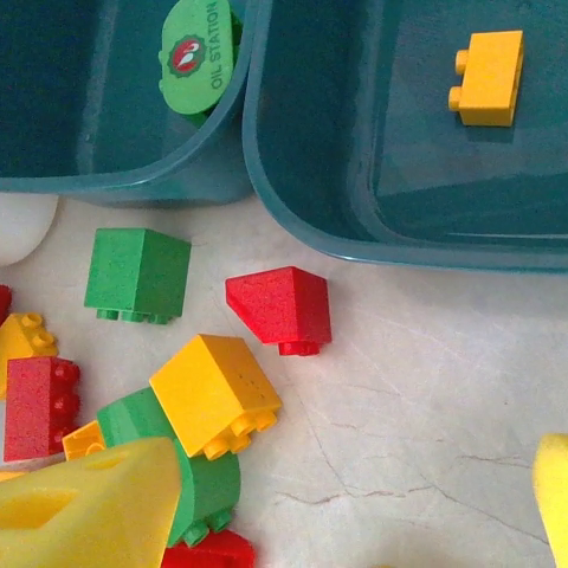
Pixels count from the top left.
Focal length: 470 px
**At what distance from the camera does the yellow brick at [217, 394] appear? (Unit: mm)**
~182 mm.

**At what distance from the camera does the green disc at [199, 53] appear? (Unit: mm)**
~209 mm.

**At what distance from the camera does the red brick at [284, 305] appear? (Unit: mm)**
~177 mm.

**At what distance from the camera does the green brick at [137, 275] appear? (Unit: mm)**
~208 mm.

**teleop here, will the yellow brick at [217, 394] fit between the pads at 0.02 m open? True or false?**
False.

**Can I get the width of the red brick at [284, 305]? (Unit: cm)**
~3.9 cm.

